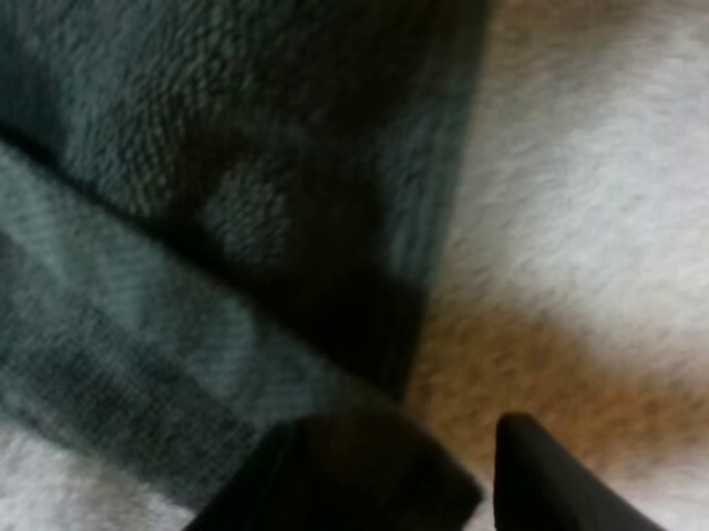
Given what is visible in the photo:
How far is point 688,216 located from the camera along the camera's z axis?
0.097 m

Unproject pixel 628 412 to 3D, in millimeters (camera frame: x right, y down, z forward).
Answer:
(41, 21, 107)

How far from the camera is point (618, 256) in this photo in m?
0.099

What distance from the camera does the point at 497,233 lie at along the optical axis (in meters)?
0.099

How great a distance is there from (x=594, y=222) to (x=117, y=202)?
0.225ft

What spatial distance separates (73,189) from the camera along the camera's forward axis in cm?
9.8

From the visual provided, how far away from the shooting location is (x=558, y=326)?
103 millimetres

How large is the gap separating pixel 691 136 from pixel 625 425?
1.78 inches

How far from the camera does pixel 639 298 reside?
101 millimetres

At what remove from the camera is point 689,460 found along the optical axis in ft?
0.357

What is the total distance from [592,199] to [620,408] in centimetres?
3.4

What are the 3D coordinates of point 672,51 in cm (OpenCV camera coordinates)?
(4.0, -3.0, 9.0)

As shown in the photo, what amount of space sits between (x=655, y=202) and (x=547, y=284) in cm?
1.9

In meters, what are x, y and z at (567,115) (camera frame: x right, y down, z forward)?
(0.027, -0.022, 0.093)

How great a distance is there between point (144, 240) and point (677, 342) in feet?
0.266

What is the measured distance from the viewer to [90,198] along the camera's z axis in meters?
0.098

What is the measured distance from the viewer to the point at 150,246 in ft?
0.325
